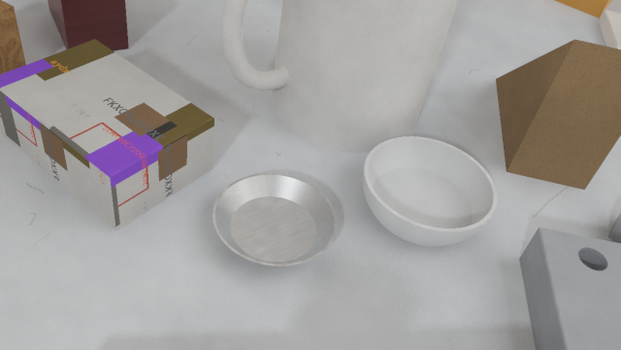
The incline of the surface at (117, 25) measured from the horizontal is 90°.
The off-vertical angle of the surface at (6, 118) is 0°.
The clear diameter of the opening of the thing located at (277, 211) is 5 cm.
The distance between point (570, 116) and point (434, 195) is 8 cm.
